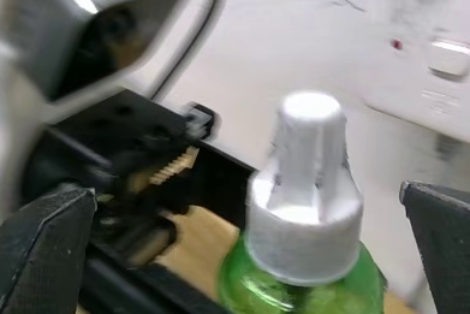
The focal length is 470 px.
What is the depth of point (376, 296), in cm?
12.1
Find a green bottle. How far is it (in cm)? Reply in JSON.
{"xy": [299, 279], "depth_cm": 10.8}
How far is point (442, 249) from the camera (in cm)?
8.7
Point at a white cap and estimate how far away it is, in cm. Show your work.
Location: (304, 200)
Endpoints: (301, 285), (311, 92)
Apparent span = √((311 - 301)² + (285 - 92)²) = 193 px
True span ≈ 4.4 cm
Distance = focal length · true span / apparent span = 470 · 4.4 / 193 = 10.7 cm
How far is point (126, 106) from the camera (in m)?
0.169
